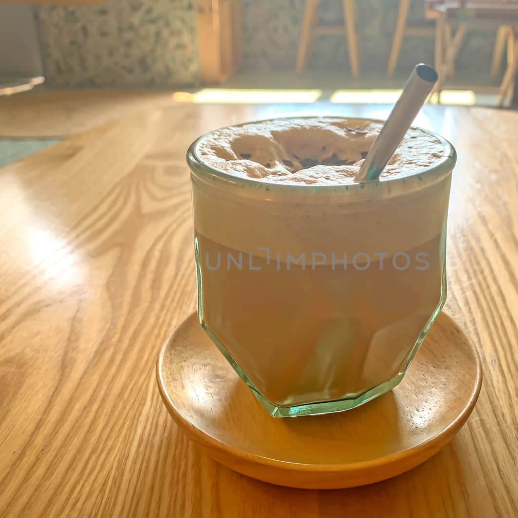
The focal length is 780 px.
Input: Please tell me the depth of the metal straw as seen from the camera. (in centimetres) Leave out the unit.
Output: 26.0
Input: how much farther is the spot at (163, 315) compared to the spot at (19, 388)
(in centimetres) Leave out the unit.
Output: 5.7
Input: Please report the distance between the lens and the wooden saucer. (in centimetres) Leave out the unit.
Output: 29.5
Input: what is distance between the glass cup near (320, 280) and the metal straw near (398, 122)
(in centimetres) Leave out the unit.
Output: 6.2
